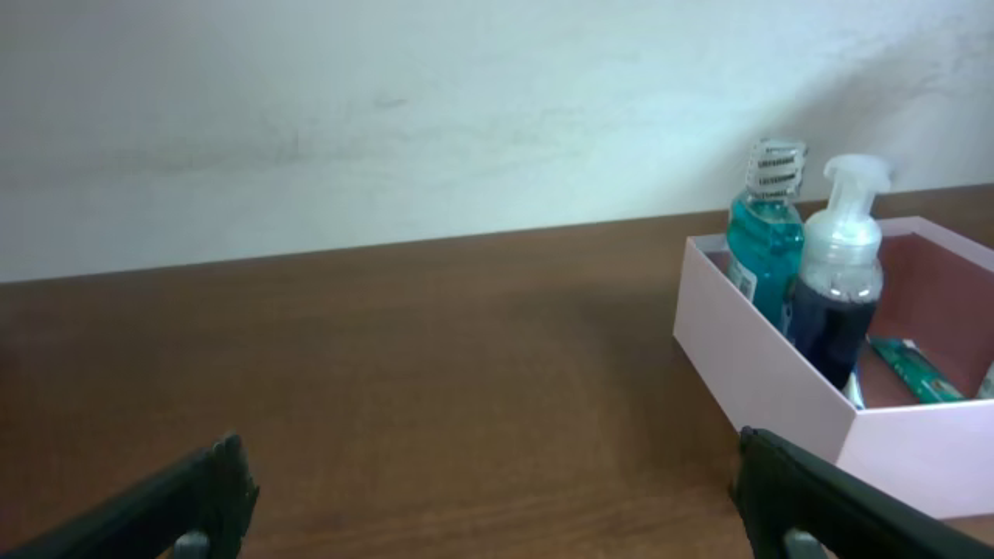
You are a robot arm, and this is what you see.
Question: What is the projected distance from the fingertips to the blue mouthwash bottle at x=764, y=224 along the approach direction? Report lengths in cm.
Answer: approx. 23.1 cm

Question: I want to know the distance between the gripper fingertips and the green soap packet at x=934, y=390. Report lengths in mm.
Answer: approx. 391 mm

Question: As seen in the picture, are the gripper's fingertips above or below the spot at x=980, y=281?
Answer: below

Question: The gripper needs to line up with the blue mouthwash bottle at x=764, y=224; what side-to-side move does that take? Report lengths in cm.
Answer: right: 16.9 cm

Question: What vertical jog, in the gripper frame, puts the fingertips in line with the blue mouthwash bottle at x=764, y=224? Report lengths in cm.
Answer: down: 3.6 cm

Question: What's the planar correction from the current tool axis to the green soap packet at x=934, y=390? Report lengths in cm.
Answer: right: 29.9 cm; down: 14.6 cm

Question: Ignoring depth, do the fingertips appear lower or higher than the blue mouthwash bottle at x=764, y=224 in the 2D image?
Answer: lower

